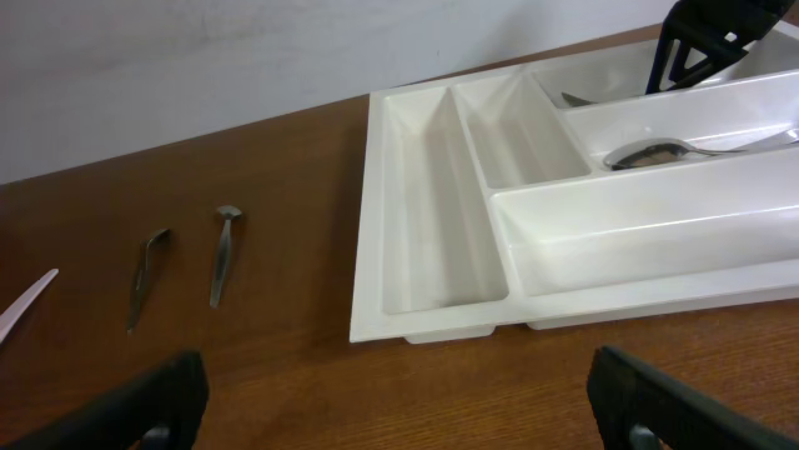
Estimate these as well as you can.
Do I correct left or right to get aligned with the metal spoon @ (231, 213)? Left, no doubt.
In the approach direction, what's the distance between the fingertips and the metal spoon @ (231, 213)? Approx. 302 mm.
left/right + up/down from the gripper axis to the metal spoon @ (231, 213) Move 172 mm to the left and 96 mm down.
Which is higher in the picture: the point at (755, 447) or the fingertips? In the picture, the fingertips appear higher than the point at (755, 447).
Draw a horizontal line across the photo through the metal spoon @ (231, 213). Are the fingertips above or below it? In the photo, the fingertips are below the metal spoon @ (231, 213).
